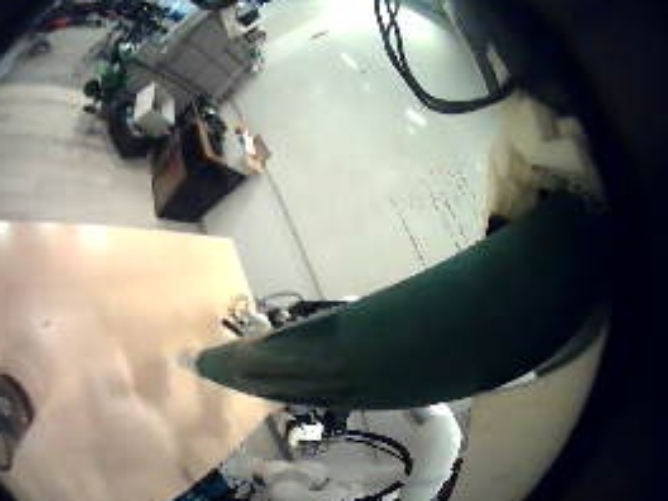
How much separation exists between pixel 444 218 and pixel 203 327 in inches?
48.80

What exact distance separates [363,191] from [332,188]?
0.184 m

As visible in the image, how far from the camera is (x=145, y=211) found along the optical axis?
95.7 cm

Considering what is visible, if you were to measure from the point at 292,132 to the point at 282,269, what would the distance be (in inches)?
39.24

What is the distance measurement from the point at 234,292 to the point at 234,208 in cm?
91.7

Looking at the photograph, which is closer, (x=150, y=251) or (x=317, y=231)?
(x=150, y=251)

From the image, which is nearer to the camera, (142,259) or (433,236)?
(142,259)

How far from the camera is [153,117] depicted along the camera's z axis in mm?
797

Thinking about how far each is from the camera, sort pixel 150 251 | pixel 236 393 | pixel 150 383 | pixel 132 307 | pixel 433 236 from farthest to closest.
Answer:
pixel 433 236
pixel 236 393
pixel 150 251
pixel 132 307
pixel 150 383

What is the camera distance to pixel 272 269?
122.4cm

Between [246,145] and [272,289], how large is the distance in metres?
0.998

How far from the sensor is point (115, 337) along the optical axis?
0.198 meters

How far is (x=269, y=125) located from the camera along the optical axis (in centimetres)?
130.3

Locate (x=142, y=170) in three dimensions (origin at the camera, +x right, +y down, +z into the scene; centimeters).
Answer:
(-156.2, -77.3, 102.1)

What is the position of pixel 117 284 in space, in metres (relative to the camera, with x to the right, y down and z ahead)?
(-0.506, 0.073, 0.252)

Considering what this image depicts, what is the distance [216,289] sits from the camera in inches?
22.79

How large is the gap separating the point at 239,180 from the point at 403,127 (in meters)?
1.203

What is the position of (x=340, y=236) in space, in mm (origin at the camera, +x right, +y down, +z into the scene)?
(40, -83, 1146)

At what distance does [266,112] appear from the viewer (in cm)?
131.8

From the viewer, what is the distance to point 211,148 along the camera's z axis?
3.316 feet

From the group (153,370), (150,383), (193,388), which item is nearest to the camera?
(150,383)

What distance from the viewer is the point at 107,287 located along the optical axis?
0.733 ft

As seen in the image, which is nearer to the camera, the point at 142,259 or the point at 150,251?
the point at 142,259
